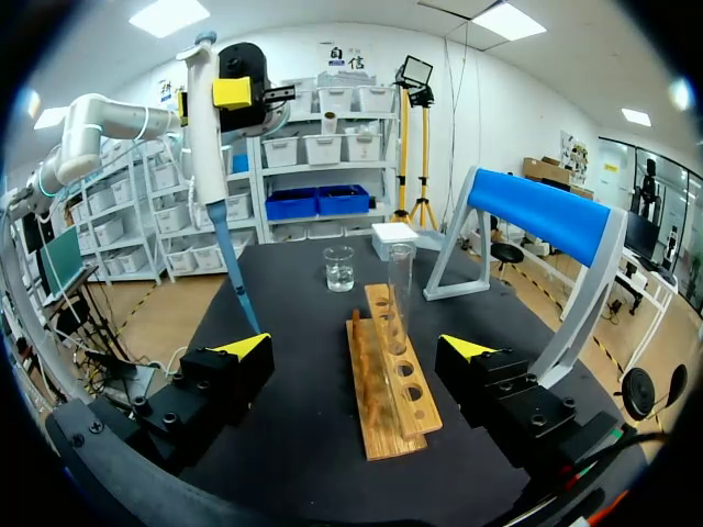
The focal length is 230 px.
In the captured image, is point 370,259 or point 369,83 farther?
point 369,83

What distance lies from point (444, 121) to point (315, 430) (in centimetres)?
278.3

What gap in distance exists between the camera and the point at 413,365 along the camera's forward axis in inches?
8.63

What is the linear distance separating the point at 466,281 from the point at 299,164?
1685mm

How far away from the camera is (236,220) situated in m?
1.853

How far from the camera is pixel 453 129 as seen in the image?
2.179 m

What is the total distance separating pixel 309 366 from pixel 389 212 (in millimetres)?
1846

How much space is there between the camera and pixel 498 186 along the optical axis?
11.84 inches

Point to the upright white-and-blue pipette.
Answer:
(205, 144)

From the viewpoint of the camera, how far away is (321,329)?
0.391m

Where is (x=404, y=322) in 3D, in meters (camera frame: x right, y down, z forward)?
(0.049, 0.066, 0.224)

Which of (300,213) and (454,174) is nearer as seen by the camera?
(300,213)

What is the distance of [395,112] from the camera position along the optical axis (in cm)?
162.1

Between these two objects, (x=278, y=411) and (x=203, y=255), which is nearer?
(x=278, y=411)

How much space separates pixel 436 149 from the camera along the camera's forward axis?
2.275 m

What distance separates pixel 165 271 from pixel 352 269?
2800mm

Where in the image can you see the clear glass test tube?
(401,280)

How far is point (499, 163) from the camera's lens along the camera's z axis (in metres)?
2.448

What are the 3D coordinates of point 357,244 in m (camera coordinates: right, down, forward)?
(0.004, -0.039, 0.729)
